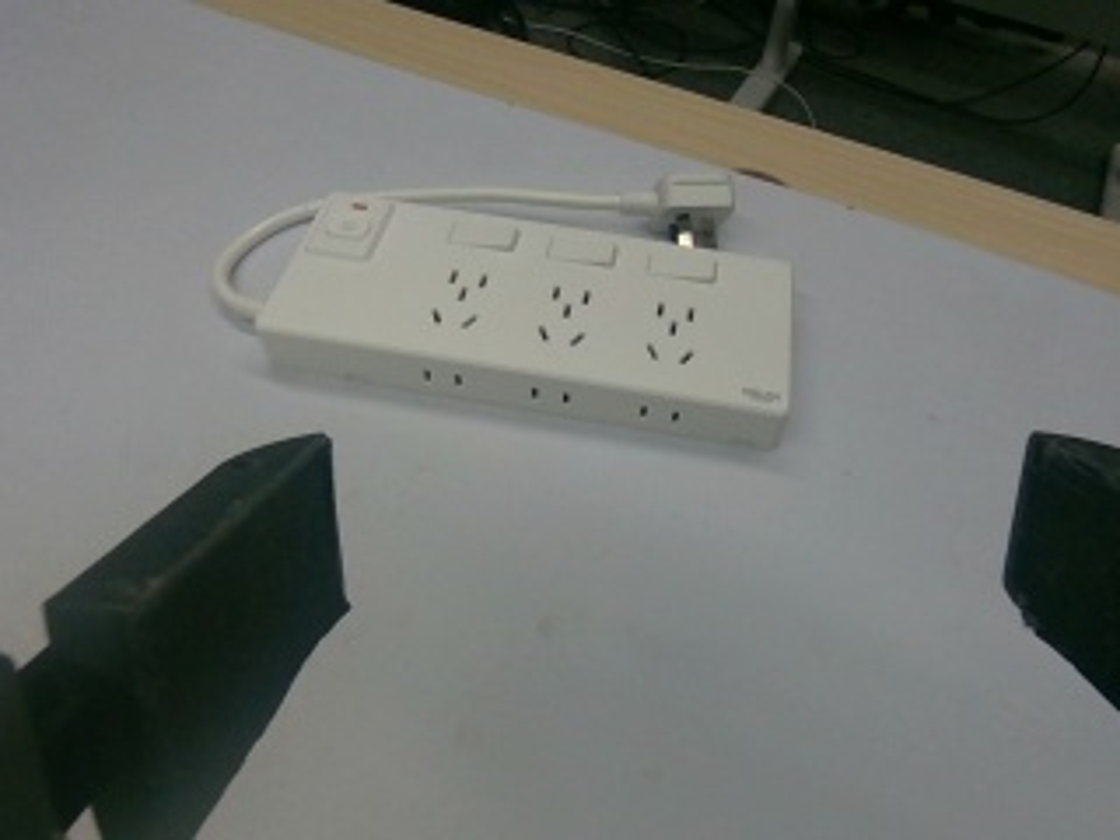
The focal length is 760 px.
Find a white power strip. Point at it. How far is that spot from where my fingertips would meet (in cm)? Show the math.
Where the fingertips would meet: pixel (661, 463), depth ≈ 11.2 cm
White power strip: pixel (589, 323), depth ≈ 31.0 cm
Forward = object depth - fingertip depth = 31.0 - 11.2 = 19.8 cm
Right of the fingertips ≈ -1.3 cm
Down from the fingertips ≈ -4.5 cm
Distance = √(forward² + right² + down²) = √(19.8² + (-1.3)² + (-4.5)²) = 20.3 cm
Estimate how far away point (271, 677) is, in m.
0.077
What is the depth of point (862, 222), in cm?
39.3
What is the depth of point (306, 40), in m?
0.506
